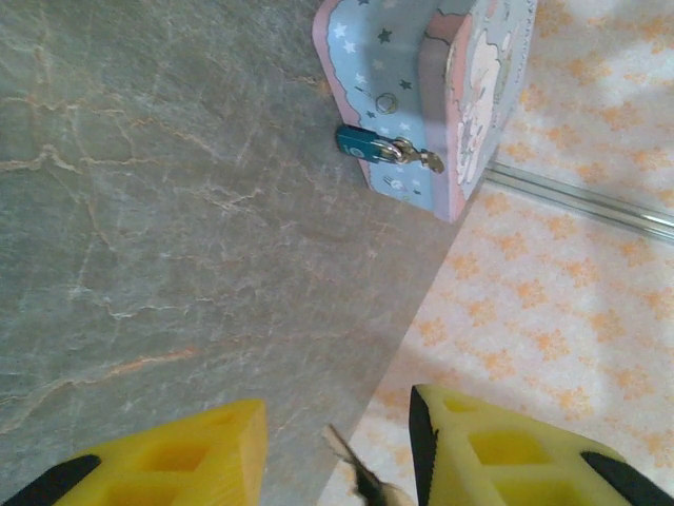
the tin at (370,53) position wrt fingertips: right 1.5cm / up 7.2cm / forward 15.2cm
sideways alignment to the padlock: right 1.6cm
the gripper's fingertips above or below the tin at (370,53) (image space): below
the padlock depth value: 26.0cm
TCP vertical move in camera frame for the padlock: up
